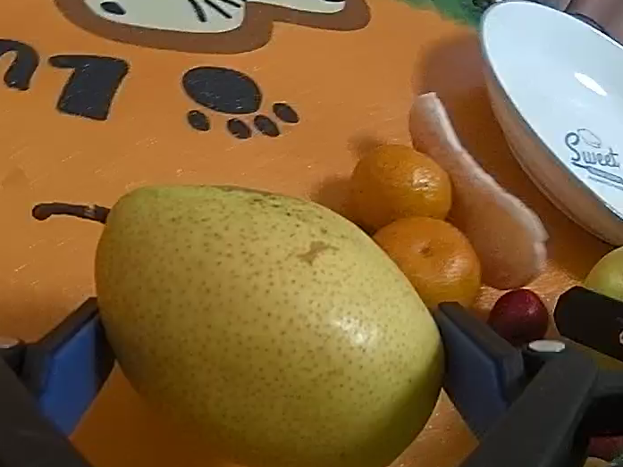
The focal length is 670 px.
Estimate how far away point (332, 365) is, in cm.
10.9
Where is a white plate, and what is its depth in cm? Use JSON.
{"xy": [593, 125], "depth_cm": 39.5}
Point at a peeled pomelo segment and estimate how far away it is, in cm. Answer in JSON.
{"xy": [503, 229], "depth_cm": 24.4}
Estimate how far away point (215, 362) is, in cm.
11.0
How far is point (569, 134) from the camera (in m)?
0.377
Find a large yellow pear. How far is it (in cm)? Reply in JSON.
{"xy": [255, 314], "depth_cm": 11.1}
